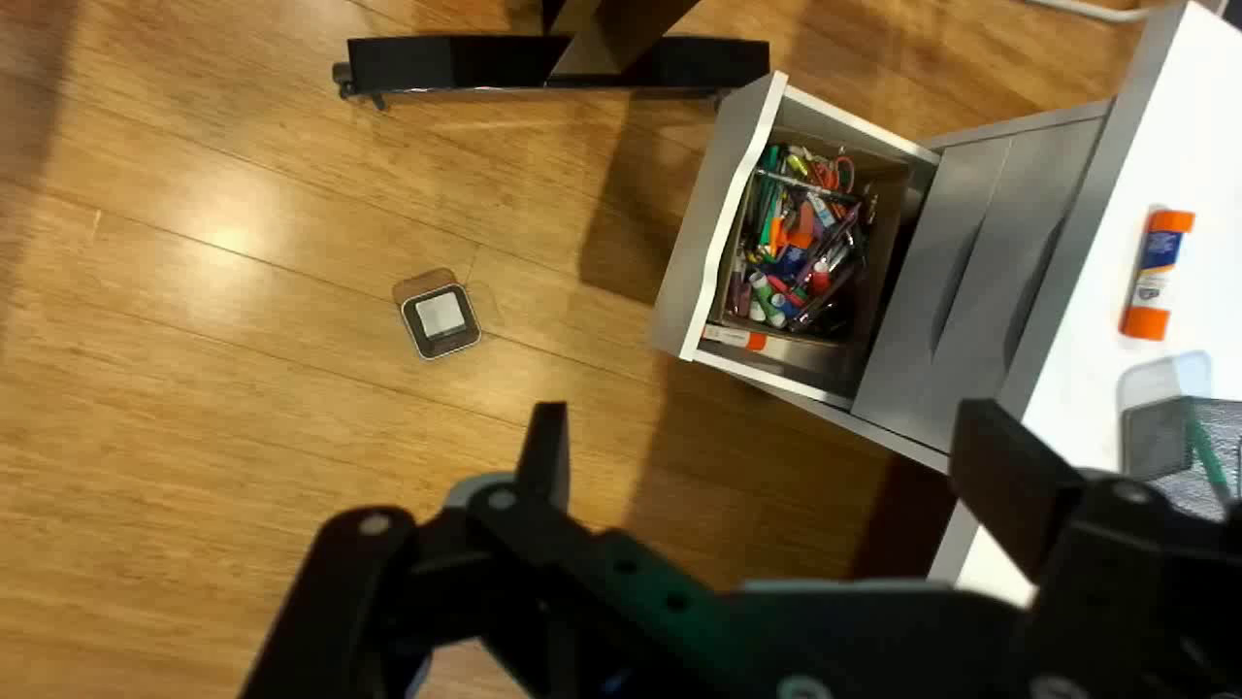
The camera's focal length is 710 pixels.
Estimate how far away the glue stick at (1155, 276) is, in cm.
57.9
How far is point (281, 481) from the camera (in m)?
1.178
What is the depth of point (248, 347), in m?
1.139
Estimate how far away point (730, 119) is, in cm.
88.0
